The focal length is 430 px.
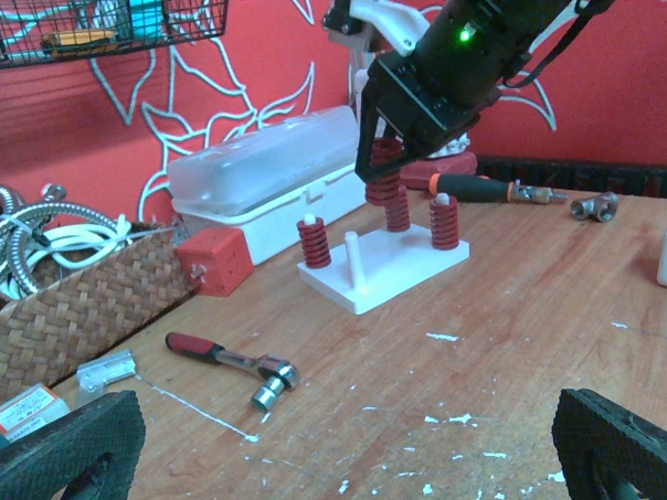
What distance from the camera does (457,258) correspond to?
0.469 meters

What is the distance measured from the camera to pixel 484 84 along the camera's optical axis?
263mm

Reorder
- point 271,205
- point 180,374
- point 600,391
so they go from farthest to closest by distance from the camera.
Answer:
1. point 271,205
2. point 180,374
3. point 600,391

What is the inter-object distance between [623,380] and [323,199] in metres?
0.414

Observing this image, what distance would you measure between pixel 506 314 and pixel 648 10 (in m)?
0.469

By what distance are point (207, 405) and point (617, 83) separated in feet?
2.171

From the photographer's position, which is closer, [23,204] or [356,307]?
[356,307]

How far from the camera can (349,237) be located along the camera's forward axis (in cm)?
40.3

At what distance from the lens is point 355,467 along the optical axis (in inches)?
10.37

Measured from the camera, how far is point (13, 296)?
387mm

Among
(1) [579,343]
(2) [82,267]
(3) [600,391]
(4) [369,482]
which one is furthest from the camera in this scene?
(2) [82,267]

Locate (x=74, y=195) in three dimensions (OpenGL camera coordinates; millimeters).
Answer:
(-331, 69, -555)

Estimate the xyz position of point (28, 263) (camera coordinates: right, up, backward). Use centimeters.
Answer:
(-29.8, -1.3, -42.2)

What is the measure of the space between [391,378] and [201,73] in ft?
1.759

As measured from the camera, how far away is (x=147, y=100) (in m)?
0.598

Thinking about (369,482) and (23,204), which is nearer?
(369,482)

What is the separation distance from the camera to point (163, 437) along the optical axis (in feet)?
1.030

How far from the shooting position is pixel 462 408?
0.289 metres

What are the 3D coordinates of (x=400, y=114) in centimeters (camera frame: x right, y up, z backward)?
(4.3, 8.7, -27.7)

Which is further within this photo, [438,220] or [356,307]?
[438,220]

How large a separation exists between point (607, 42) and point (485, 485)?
0.613 m

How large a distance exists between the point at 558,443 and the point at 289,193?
490 mm

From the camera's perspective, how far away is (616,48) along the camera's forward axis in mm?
575
